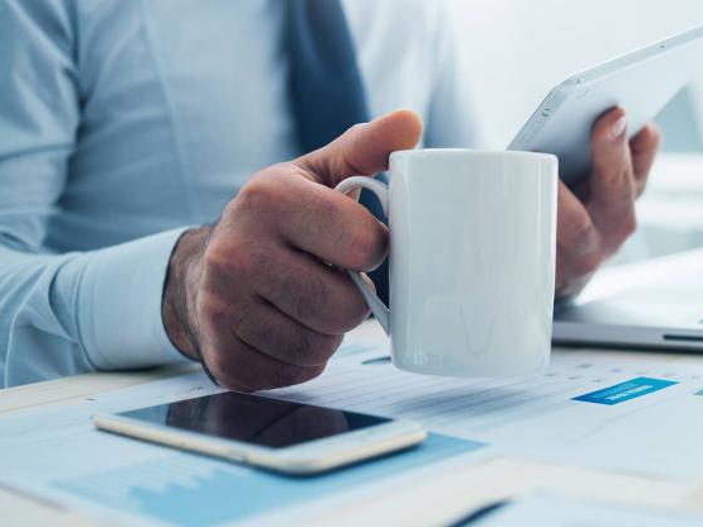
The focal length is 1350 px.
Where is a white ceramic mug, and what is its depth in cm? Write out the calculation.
Location: (466, 261)
Endpoints: (464, 150), (471, 375)
Span in pixels = √((471 − 464)² + (375 − 150)²) = 225 px
Physical span ≈ 9.8 cm
Distance from the camera = focal length × physical span / span in pixels = 1350 × 9.8 / 225 = 58.8 cm
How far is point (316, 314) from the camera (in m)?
0.605
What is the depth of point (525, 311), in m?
0.593
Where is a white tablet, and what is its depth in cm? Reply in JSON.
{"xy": [612, 90], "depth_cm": 71.5}
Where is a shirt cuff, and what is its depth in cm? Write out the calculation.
Location: (124, 303)
Endpoints: (119, 369), (129, 242)
Span in pixels = √((129 − 119)² + (369 − 242)²) = 127 px
Physical span ≈ 6.6 cm
Distance from the camera = focal length × physical span / span in pixels = 1350 × 6.6 / 127 = 70.2 cm
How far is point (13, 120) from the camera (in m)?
0.909
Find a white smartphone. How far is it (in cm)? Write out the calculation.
Location: (266, 432)
Endpoints: (94, 419), (423, 440)
Span in pixels = √((423 − 94)² + (440 − 419)²) = 330 px
Physical span ≈ 13.3 cm
Distance from the camera = focal length × physical span / span in pixels = 1350 × 13.3 / 330 = 54.4 cm
